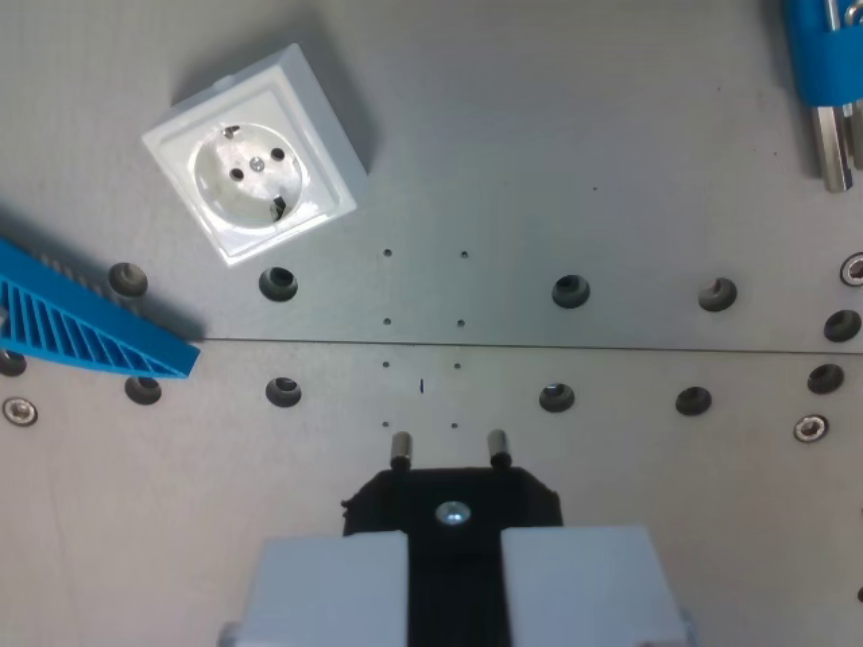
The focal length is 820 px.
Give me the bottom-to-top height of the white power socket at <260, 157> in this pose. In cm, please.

5.0 centimeters

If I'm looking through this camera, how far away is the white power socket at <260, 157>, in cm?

31.4 centimeters

